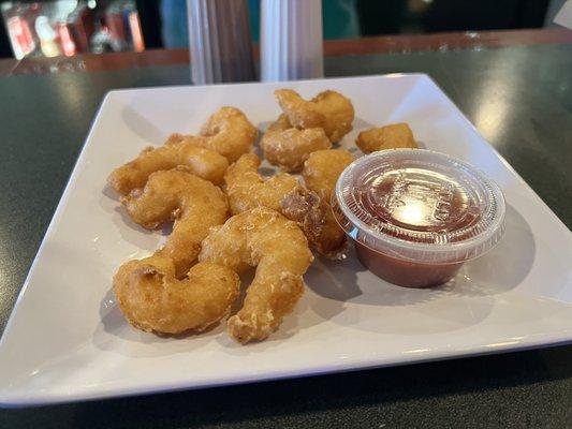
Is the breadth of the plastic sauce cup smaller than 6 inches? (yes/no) yes
